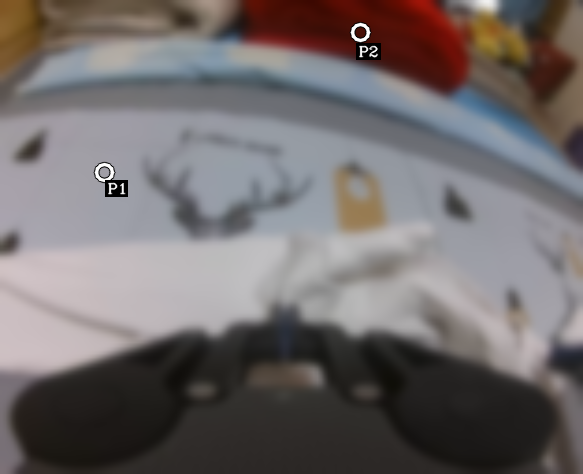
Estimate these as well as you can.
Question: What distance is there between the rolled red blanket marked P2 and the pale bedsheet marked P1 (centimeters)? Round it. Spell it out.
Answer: fifty-six centimetres

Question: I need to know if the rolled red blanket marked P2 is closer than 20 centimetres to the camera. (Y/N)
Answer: N

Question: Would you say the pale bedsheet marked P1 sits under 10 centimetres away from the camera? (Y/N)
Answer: N

